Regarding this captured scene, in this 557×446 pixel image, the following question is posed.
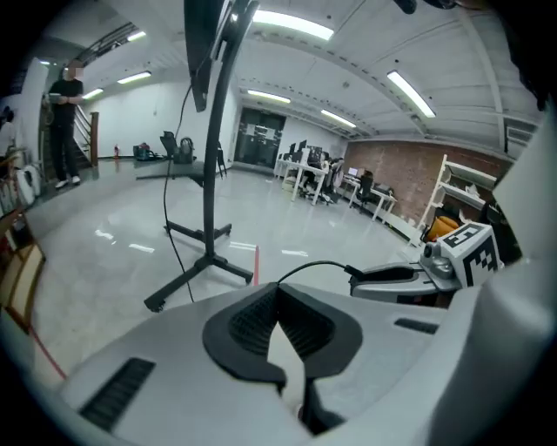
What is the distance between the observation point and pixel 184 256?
2.619 feet

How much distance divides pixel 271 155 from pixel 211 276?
5.567 meters

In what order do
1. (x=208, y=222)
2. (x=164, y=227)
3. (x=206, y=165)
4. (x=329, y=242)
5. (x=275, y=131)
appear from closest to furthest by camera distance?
(x=206, y=165)
(x=208, y=222)
(x=164, y=227)
(x=329, y=242)
(x=275, y=131)

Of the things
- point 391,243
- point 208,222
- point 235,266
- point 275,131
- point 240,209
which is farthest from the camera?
point 275,131

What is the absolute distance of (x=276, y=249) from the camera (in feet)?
3.780

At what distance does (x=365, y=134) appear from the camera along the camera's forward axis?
4.093 metres

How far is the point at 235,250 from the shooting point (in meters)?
1.009

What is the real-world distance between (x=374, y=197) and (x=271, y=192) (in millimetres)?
3151

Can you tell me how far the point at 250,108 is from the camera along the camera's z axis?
14.212ft

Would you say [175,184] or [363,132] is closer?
[175,184]

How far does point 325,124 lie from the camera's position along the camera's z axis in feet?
14.728

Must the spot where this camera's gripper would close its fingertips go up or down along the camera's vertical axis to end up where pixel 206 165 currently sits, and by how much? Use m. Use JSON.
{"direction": "up", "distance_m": 0.287}

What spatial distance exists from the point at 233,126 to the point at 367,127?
4.939 meters

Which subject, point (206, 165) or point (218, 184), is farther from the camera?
point (218, 184)

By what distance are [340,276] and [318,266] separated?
205 mm

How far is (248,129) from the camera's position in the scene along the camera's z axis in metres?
4.723

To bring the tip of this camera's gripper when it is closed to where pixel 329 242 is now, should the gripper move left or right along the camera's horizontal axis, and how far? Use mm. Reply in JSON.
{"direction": "right", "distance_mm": 627}

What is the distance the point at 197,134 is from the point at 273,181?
2.719 m

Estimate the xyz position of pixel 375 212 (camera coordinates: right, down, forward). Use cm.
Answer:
(267.0, -22.8, 305.4)

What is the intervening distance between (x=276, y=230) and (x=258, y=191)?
159.7 cm

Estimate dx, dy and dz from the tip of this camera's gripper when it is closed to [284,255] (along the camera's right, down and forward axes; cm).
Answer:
(5.6, 24.1, 99.4)

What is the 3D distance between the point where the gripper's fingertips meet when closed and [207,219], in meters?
0.615

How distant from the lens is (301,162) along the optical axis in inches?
96.38

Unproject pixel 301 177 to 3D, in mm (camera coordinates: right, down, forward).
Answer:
(623, -1108, 3160)

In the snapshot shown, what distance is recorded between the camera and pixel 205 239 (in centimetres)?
66.2

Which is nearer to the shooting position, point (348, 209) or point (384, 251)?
point (384, 251)

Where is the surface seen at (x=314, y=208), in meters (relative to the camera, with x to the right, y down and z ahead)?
(0.789, -0.267, 2.659)
